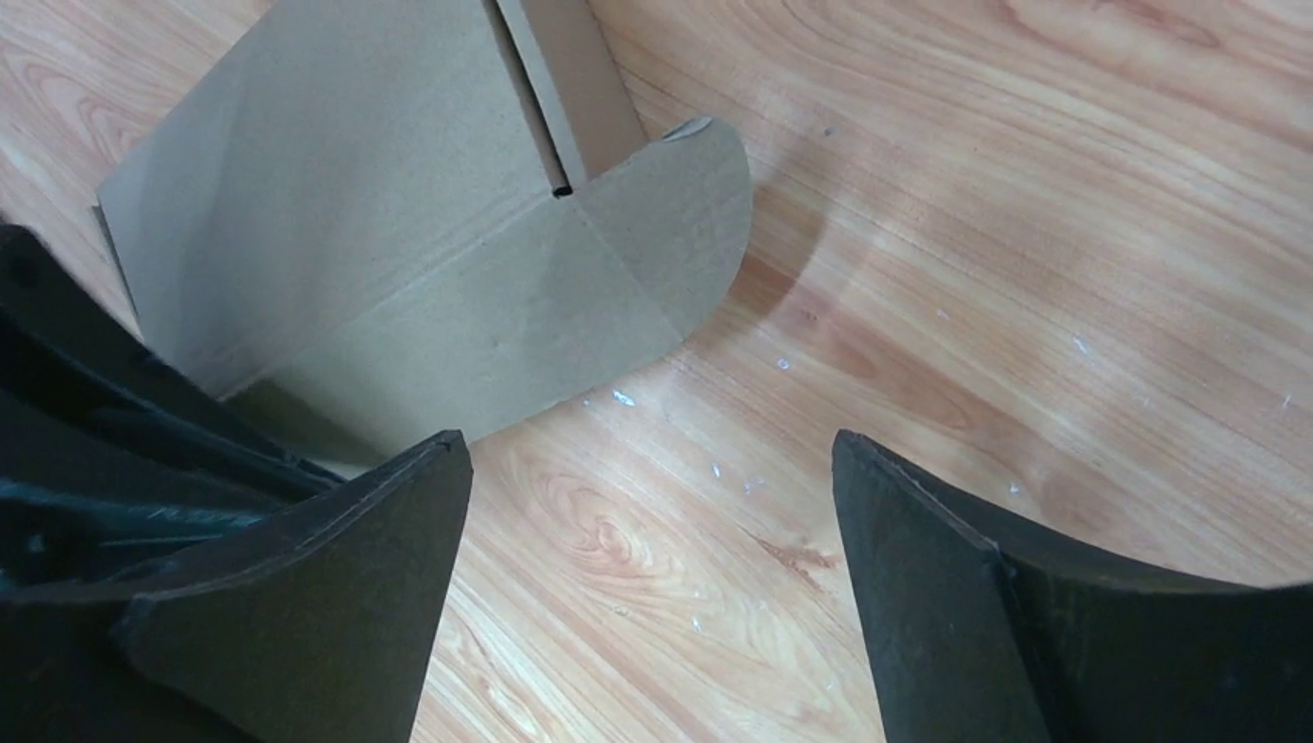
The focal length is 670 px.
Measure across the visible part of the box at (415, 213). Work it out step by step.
Real size ≈ 14.2 cm
Endpoints: (238, 42), (592, 384)
Size in pixels = √((592 − 238)² + (384 − 42)²) = 492 px
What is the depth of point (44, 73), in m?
0.311
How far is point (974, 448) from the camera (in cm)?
17.7
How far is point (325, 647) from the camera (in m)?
0.085
